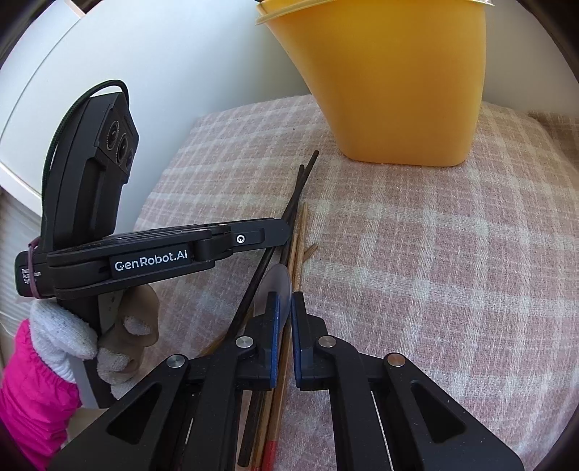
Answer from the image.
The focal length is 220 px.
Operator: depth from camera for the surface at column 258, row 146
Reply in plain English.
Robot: The depth is 23.6 cm.
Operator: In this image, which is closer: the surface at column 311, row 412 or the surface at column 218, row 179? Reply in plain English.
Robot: It looks like the surface at column 311, row 412 is nearer.
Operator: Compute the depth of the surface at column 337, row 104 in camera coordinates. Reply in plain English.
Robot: I'd estimate 12.1 cm.
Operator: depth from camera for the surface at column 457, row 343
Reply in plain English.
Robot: Somewhere near 8.5 cm.
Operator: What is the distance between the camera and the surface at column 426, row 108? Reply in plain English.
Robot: Maybe 9.4 cm.
